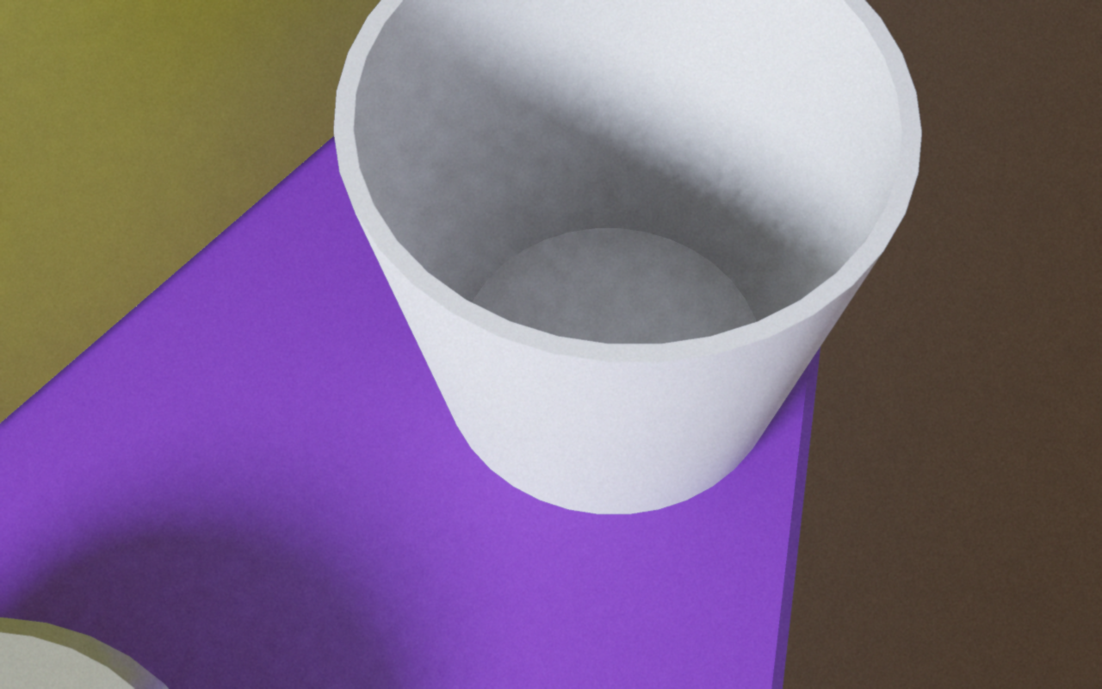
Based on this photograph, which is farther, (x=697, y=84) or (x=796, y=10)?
(x=697, y=84)

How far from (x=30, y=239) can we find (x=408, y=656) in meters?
0.097

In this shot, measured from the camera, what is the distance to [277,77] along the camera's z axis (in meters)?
0.347

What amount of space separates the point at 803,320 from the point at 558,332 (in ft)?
0.297

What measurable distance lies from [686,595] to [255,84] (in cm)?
12.3

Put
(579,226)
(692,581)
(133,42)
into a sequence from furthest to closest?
1. (579,226)
2. (692,581)
3. (133,42)

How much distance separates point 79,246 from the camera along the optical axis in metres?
0.328

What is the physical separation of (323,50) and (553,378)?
112mm

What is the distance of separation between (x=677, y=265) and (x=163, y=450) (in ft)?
0.342

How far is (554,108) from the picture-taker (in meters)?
0.337

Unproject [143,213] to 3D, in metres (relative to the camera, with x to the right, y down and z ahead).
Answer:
(-0.075, -0.024, 0.338)

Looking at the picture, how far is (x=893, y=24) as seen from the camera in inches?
63.16

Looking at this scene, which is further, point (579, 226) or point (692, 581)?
point (579, 226)

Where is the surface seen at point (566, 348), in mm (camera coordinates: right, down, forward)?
(2, 1, 263)

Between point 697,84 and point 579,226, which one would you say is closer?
point 697,84

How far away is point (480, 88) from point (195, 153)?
0.057 meters

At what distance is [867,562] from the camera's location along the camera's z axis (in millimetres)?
1336

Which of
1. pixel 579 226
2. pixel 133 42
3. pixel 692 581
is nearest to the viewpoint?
pixel 133 42

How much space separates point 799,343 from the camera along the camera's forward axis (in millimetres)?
278

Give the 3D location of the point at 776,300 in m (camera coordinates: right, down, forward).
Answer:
(0.042, -0.008, 0.341)

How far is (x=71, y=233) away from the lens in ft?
1.064

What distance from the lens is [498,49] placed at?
1.056 feet

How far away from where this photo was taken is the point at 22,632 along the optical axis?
11.22 inches
